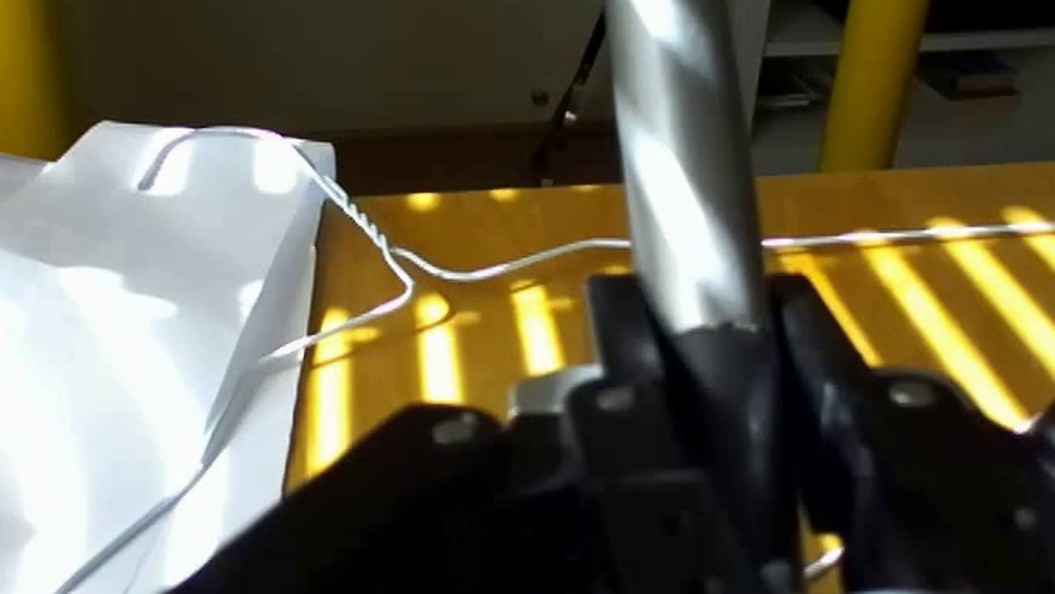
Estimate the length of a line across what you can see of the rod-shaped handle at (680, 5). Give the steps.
Physical span: about 1.6 cm
Endpoints: (607, 15), (723, 0)
Span in the image = sqrt((723 - 607)^2 + (15 - 0)^2) = 117 px
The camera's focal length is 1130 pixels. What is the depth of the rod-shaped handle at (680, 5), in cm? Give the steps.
Distance from the camera = focal length * physical span / span in the image = 1130 * 1.6 / 117 = 15.5 cm
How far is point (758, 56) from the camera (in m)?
1.633
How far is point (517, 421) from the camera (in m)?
0.132
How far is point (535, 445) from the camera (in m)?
0.127
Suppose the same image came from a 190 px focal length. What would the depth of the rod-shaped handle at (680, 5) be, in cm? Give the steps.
Distance from the camera = focal length * physical span / span in the image = 190 * 1.6 / 117 = 2.6 cm
